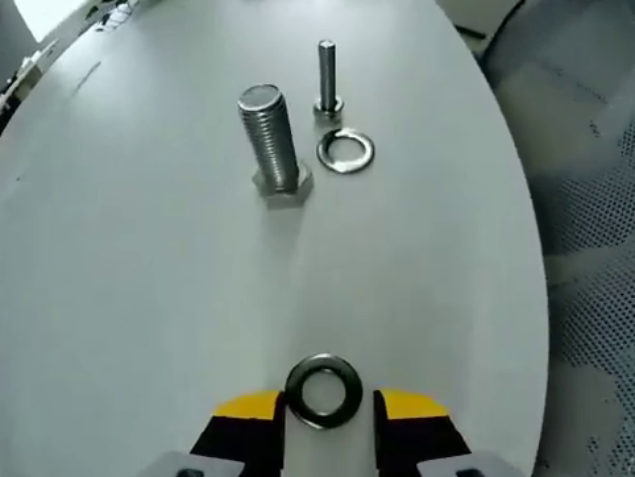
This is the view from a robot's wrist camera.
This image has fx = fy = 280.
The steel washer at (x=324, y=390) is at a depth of 12.1cm.
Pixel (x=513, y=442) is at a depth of 9.9cm.
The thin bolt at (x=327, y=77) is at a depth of 14.4cm.
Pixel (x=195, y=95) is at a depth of 21.1cm.
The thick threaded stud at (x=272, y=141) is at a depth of 11.8cm.
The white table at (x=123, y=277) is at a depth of 14.9cm.
